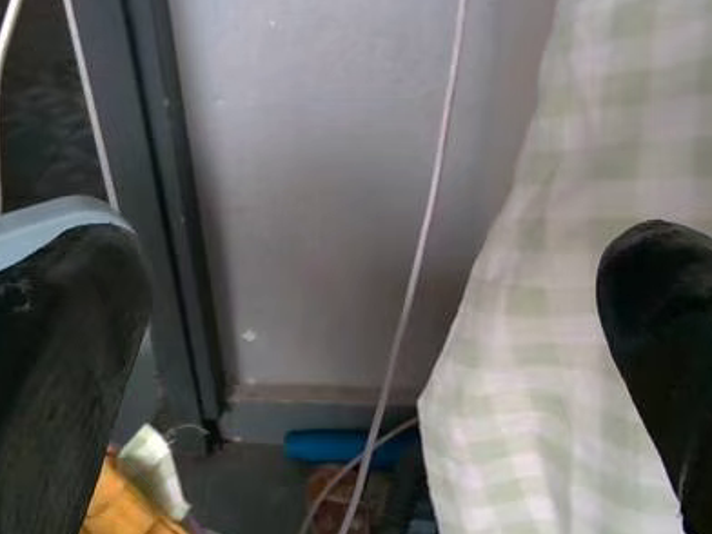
Can you tell how far pixel 326,153 is from the camera? I'd estimate 819 mm.
Compared with pixel 583,235, is pixel 9,296 farther from the camera? Return a boolean. false
I want to know how far pixel 326,153 is from pixel 169,378. Roughly 374 mm in a straight line.
Quick one: depth of pixel 393,42? Roughly 741 mm from the viewpoint.
